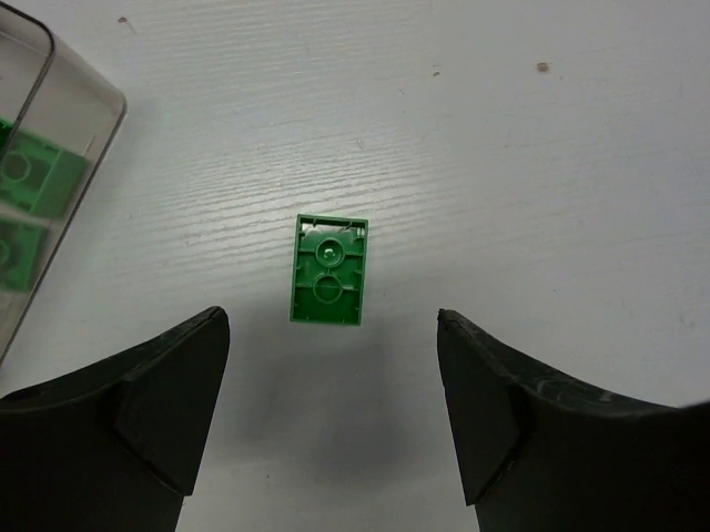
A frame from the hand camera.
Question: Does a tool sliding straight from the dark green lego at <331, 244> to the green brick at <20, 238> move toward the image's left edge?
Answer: Yes.

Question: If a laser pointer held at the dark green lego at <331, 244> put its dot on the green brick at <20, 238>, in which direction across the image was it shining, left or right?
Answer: Left.

